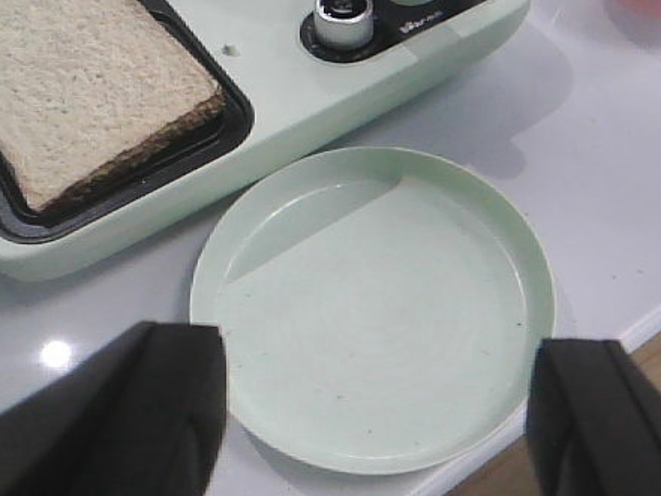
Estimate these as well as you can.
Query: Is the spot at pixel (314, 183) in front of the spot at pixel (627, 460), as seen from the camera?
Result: No.
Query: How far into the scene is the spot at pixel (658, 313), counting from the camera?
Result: Approximately 15.0in.
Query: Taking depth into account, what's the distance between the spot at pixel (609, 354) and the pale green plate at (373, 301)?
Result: Approximately 11.2in.
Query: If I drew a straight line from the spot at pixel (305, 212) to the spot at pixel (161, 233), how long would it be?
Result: Approximately 3.2in.
